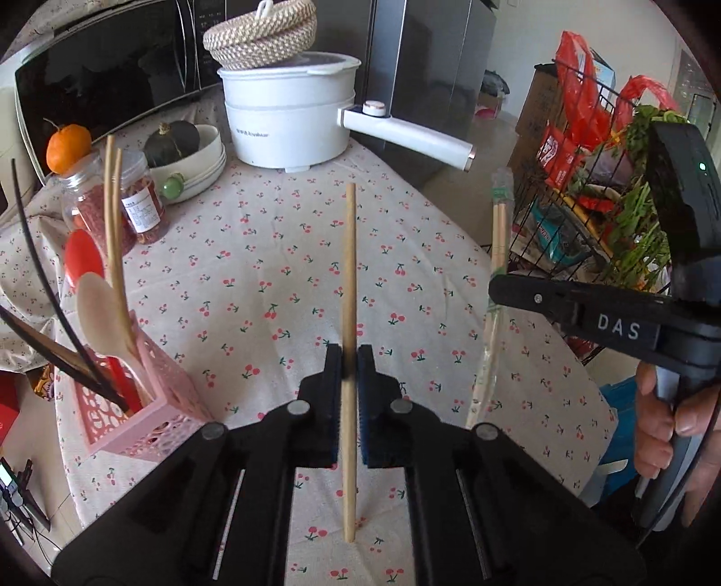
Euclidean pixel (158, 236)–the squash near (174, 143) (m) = 0.14
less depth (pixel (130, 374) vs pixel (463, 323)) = pixel (130, 374)
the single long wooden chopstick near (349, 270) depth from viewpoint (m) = 0.14
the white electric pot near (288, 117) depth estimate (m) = 0.33
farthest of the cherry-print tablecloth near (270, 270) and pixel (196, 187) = pixel (196, 187)
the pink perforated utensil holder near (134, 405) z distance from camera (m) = 0.14
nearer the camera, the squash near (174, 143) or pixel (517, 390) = pixel (517, 390)
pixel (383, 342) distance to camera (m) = 0.26
